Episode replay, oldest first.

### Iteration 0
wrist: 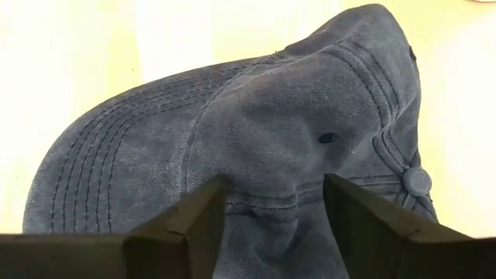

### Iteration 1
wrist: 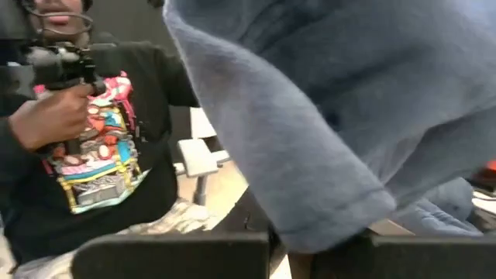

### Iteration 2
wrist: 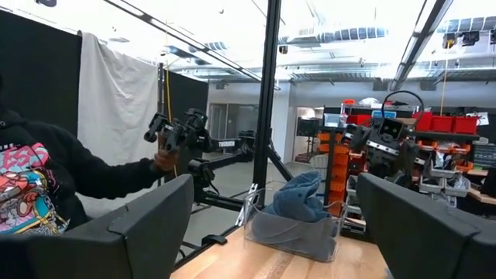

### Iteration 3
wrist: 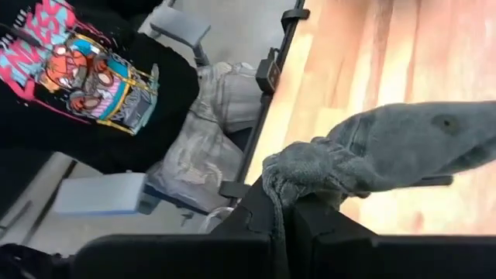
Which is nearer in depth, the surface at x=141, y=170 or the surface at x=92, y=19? The surface at x=92, y=19.
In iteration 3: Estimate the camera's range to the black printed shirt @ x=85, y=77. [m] 0.588 m.
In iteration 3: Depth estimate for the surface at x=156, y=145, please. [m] 0.728 m.
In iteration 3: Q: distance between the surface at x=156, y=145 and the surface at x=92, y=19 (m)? 0.351 m.
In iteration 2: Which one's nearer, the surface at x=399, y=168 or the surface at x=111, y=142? The surface at x=399, y=168.
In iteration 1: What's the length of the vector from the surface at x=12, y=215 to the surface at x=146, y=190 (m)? 0.291 m.
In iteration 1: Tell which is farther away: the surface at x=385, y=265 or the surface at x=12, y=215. The surface at x=12, y=215.
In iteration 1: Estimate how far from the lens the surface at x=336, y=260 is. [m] 0.048 m.
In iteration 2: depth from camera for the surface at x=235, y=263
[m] 0.534 m.
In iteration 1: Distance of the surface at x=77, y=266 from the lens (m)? 0.035 m.
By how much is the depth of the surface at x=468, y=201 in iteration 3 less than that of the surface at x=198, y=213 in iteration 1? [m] 0.427 m.
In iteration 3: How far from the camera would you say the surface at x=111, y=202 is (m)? 0.610 m.
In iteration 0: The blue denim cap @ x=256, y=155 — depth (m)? 0.110 m.
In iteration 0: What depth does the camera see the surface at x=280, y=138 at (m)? 0.112 m.
